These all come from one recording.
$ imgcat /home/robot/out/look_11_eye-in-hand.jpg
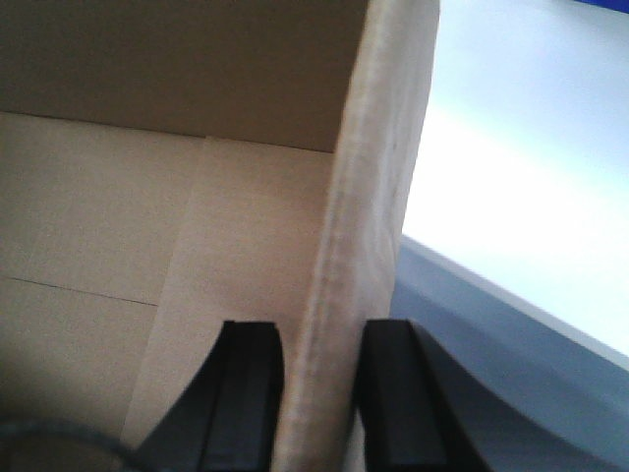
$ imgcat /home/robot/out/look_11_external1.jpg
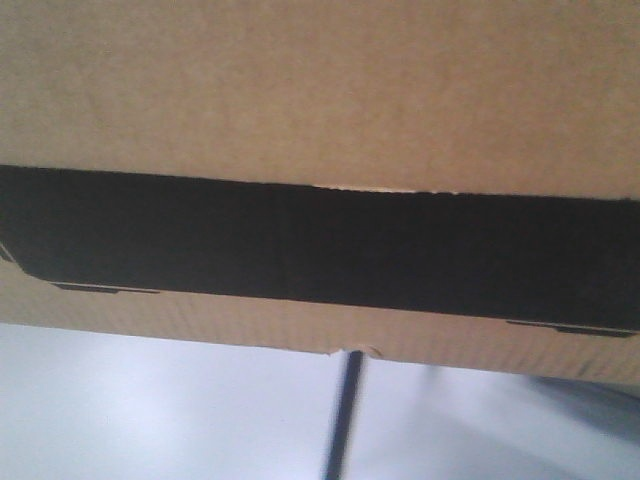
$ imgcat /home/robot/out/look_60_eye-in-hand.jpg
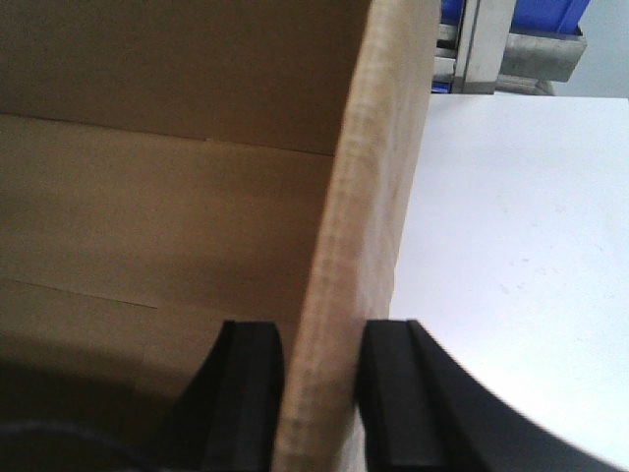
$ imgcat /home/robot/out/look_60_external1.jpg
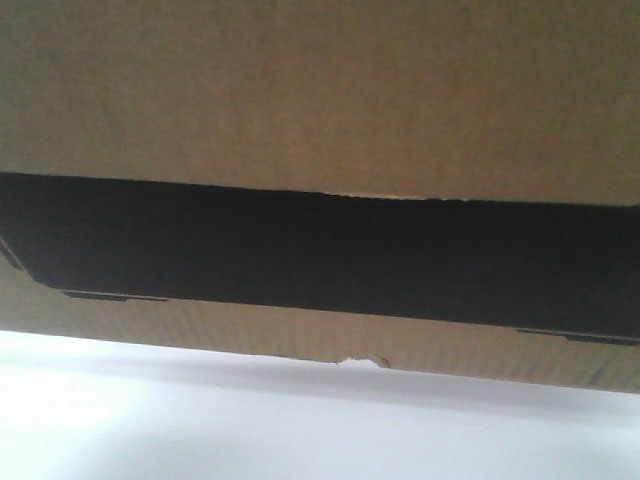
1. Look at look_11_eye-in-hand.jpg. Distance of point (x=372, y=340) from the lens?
0.10 m
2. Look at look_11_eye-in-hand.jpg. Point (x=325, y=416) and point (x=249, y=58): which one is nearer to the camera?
point (x=325, y=416)
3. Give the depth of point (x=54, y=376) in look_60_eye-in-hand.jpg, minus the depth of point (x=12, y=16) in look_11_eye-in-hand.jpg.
0.08 m
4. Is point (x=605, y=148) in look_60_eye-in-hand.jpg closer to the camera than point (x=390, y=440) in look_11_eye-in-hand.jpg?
no
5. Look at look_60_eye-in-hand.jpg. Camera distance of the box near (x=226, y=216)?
0.36 m
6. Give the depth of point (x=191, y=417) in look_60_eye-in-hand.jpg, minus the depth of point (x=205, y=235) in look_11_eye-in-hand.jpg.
-0.26 m
